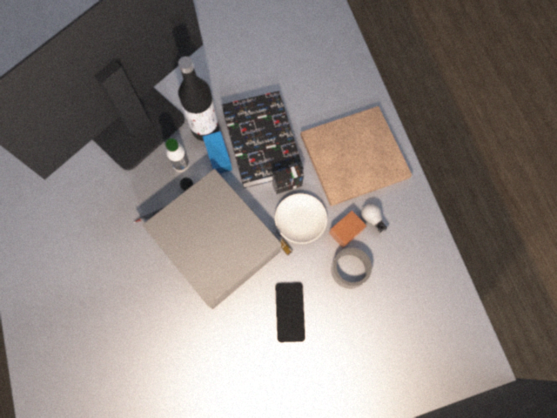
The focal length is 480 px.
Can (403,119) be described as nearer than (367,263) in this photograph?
No

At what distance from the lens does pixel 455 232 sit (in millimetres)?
2076

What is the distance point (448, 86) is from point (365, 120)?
1.227 m

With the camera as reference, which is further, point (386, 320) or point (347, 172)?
point (347, 172)

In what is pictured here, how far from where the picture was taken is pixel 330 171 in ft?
4.038

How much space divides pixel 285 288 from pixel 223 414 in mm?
315

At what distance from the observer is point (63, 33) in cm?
87.9

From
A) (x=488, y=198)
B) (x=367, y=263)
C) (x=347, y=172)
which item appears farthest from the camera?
(x=488, y=198)

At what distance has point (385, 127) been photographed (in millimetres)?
1270

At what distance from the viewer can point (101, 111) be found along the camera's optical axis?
3.671 ft

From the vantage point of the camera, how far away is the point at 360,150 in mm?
1250

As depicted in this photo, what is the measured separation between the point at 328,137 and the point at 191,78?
40.4 centimetres

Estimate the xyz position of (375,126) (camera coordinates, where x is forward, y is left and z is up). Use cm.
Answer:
(127.1, -25.9, 22.0)

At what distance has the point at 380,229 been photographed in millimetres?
1179

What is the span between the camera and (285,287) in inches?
45.49

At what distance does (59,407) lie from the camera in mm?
1079

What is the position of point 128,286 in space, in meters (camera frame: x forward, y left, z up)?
(1.161, 0.366, -0.190)

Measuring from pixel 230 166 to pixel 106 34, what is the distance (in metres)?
0.424

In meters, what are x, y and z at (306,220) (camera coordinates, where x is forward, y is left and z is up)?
(1.211, -0.072, -0.030)

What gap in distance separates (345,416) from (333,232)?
421mm

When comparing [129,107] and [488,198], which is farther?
[488,198]

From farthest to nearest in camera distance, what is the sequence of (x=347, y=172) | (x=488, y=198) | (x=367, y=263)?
(x=488, y=198) → (x=347, y=172) → (x=367, y=263)

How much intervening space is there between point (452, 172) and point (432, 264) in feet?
3.608
